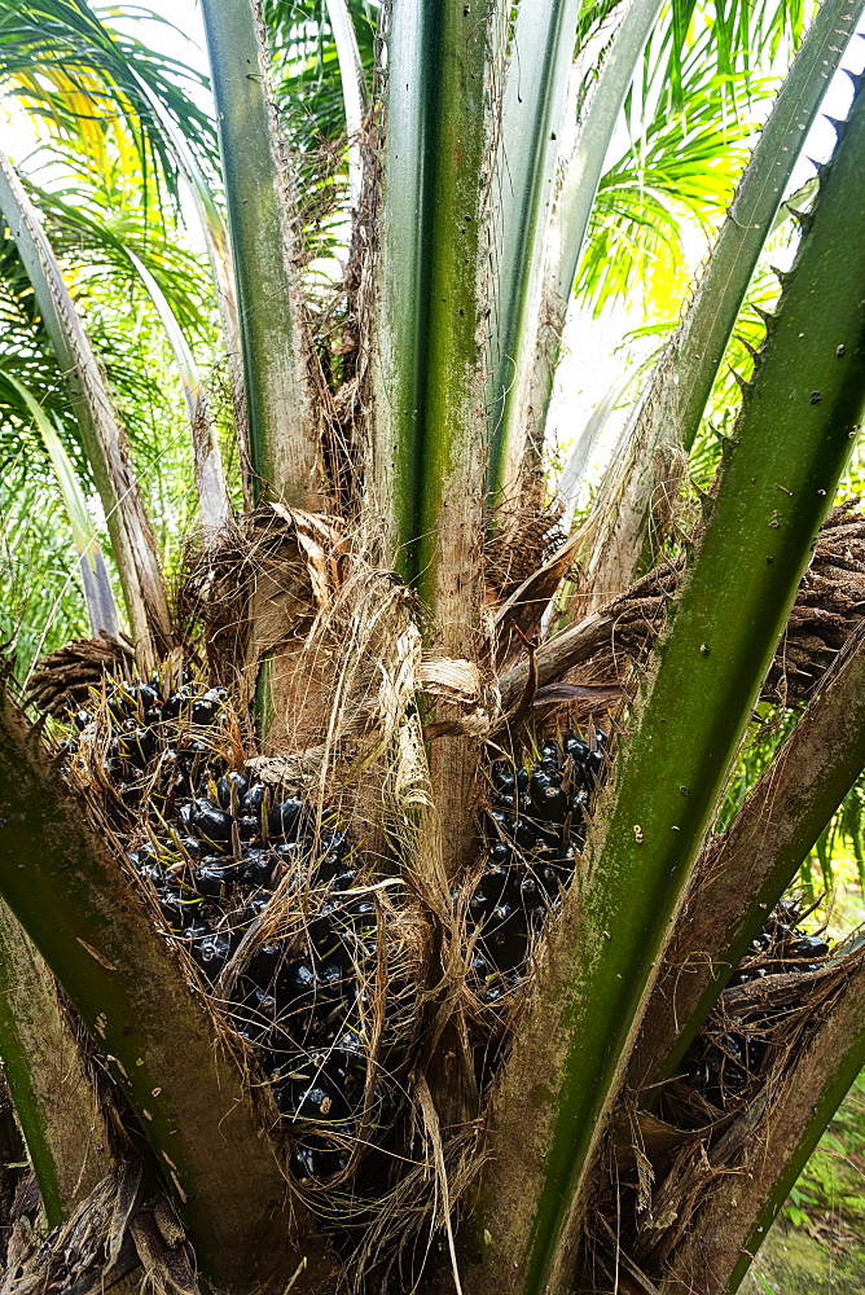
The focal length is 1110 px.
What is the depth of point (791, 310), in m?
0.68
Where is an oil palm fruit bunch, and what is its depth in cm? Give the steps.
Position in the image: (237, 905)
Opposite edges: (140, 680), (373, 1142)
Apparent size = √((373 − 140)² + (1142 − 680)²) = 517 px
Physical size ≈ 40.0 cm
Depth = focal length × physical size ÷ apparent size = 1110 × 40.0 ÷ 517 = 85.9 cm
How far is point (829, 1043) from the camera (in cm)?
84.0
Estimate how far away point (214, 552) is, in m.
1.10
